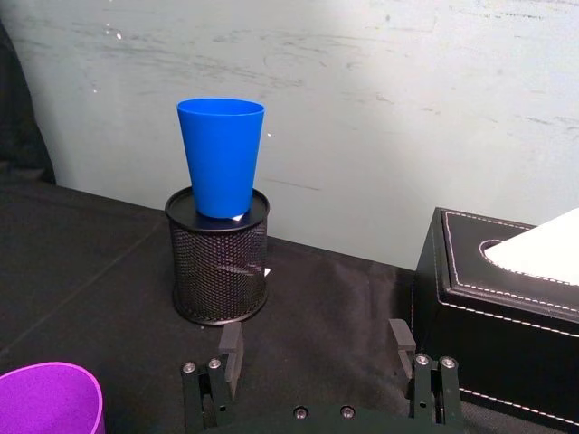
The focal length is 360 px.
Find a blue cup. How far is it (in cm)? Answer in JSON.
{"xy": [220, 128], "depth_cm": 23.5}
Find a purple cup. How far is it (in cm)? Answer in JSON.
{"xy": [55, 397], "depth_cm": 21.4}
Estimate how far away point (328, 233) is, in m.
0.720
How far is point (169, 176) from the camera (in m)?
0.792
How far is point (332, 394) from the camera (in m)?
0.256
